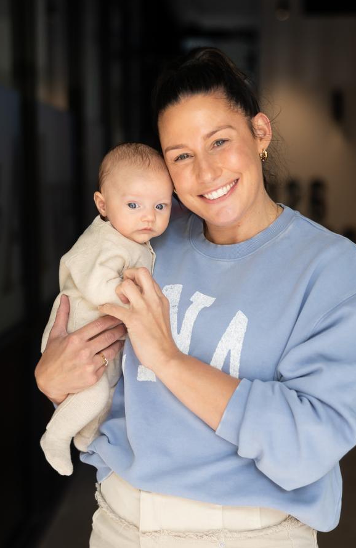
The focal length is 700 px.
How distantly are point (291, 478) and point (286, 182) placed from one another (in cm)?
687

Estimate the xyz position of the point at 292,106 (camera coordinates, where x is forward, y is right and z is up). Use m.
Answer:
(8.05, 1.32, 1.93)

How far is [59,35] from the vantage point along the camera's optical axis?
150 inches

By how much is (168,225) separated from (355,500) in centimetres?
242

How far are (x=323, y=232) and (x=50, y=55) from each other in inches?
101

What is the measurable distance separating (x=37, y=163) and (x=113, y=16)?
270 cm

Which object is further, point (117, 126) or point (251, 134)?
point (117, 126)

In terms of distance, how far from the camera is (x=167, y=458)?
1.36m

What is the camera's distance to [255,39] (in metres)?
8.07

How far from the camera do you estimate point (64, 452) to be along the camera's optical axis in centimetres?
163

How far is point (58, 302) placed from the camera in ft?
5.25

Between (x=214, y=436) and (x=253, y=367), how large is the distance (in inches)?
6.0

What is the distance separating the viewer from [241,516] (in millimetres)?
1350

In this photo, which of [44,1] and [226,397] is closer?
[226,397]

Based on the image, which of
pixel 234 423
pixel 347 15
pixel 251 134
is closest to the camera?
pixel 234 423

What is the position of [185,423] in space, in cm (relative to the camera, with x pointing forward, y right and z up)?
(136, 1, -29)

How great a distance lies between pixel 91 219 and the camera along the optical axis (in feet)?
15.3

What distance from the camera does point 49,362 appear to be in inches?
58.9

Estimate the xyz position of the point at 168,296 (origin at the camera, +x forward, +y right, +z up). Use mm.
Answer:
(1490, -20, -49)

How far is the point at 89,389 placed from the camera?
1.52 m

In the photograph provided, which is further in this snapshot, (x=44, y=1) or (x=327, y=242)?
(x=44, y=1)

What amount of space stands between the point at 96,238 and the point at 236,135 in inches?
14.9

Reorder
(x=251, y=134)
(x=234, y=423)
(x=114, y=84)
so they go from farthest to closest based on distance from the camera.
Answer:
(x=114, y=84) > (x=251, y=134) > (x=234, y=423)
